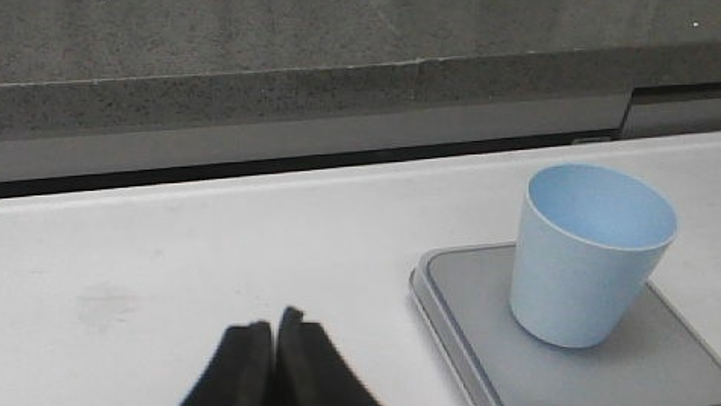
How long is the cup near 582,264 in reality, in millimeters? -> 100 mm
